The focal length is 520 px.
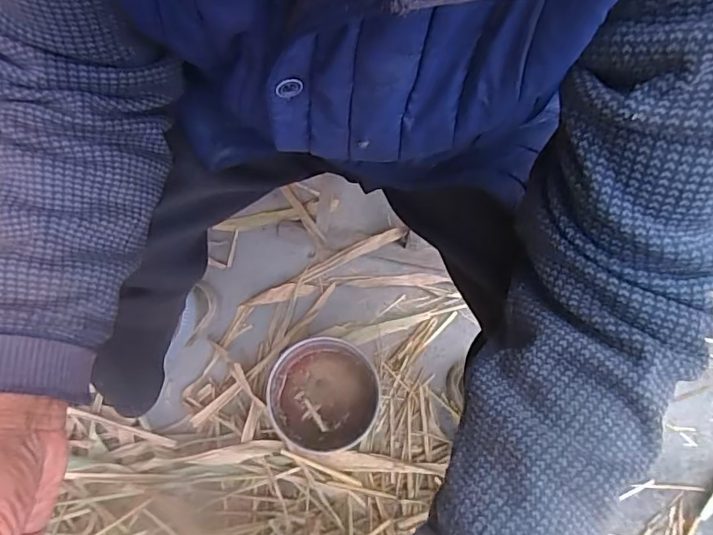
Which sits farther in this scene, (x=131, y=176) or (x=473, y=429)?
(x=131, y=176)

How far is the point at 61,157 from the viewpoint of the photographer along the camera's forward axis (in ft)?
1.03

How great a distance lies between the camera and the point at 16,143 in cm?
31.0

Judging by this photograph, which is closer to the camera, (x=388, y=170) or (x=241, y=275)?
(x=388, y=170)

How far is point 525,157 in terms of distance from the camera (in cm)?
41.1

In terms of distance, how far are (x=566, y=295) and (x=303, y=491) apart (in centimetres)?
57.6

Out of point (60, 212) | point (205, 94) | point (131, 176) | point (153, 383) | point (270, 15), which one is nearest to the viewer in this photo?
point (270, 15)

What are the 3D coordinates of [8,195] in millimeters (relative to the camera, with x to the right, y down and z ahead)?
(-212, -44, 307)

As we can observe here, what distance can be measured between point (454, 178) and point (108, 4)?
0.27 meters

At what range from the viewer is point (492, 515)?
0.25m

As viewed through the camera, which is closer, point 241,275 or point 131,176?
point 131,176

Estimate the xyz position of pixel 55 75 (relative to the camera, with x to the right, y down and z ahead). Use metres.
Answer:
(-0.184, -0.117, 0.308)

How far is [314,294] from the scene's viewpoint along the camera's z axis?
2.805ft

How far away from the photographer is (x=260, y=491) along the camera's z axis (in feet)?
2.50

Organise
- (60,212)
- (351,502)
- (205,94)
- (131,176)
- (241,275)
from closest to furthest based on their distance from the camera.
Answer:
(60,212) < (131,176) < (205,94) < (351,502) < (241,275)

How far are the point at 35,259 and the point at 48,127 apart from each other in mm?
86

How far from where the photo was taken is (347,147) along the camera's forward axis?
0.32 metres

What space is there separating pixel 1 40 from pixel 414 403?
2.230 feet

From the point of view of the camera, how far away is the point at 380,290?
0.87m

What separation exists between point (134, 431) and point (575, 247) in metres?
0.67

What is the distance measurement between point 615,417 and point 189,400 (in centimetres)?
66.1

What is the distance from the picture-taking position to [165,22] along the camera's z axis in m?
0.27

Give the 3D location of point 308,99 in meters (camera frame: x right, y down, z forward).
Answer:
(-0.028, -0.097, 0.296)
